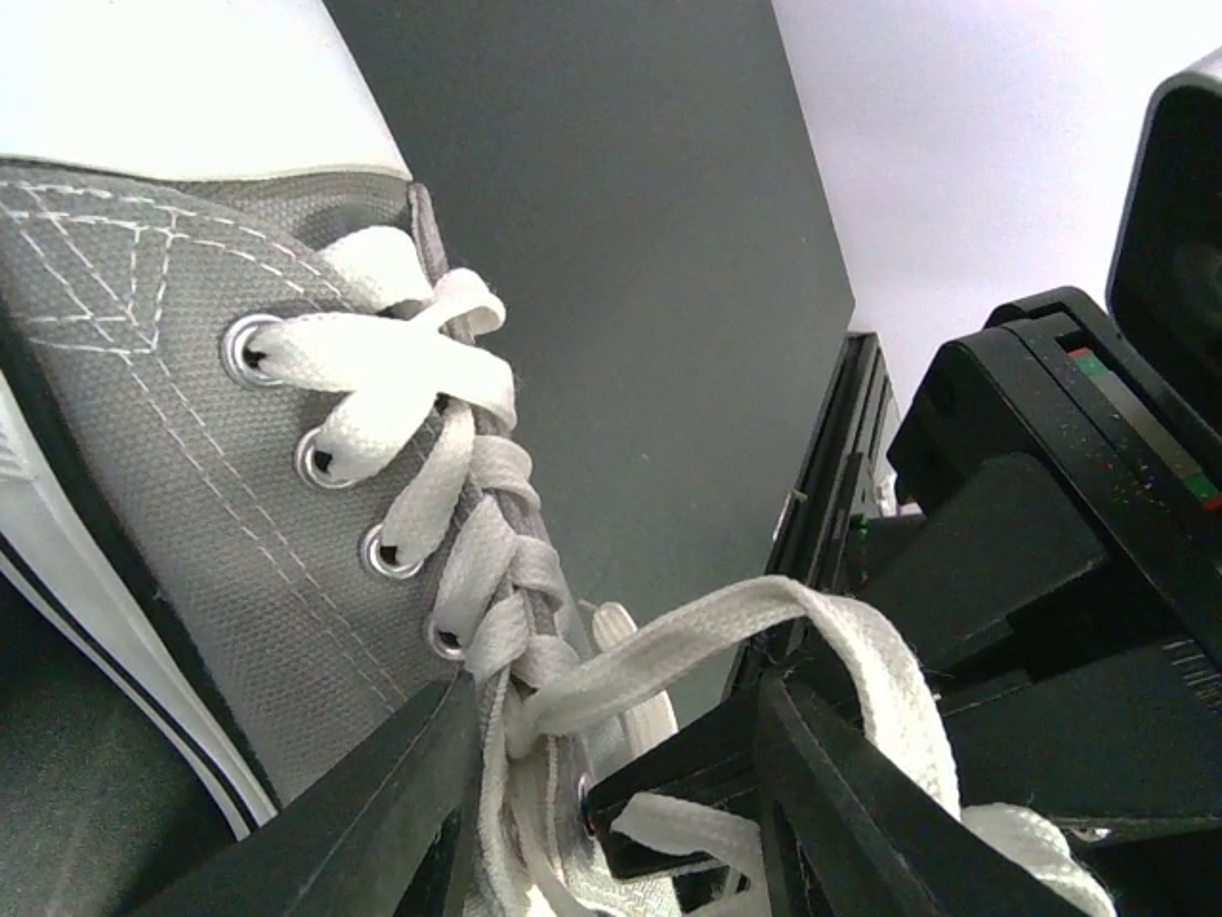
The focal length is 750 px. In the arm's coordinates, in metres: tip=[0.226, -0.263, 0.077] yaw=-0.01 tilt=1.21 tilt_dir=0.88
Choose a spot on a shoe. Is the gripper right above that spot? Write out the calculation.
Shoe: pixel (270, 501)
Spot straight below the gripper: (617, 724)
Offset right in the image ≈ -0.034 m
Offset up in the image ≈ 0.026 m
Image right, in the arm's axes = (cos(yaw), sin(yaw)) = (cos(-0.01), sin(-0.01)) = (1.000, -0.010)
Image up, in the arm's axes = (-sin(yaw), cos(yaw)) = (0.010, 1.000)
Move = offset right × image right + offset up × image up = -0.034 × (1.000, -0.010) + 0.026 × (0.010, 1.000) = (-0.034, 0.026) m
Goal = tip + move = (0.226, -0.263) + (-0.034, 0.026) = (0.192, -0.237) m
Length of the move = √((-0.034)² + 0.026²) = 0.043 m
Lined up (within 0.02 m)? 0.043 ≥ 0.02, so no
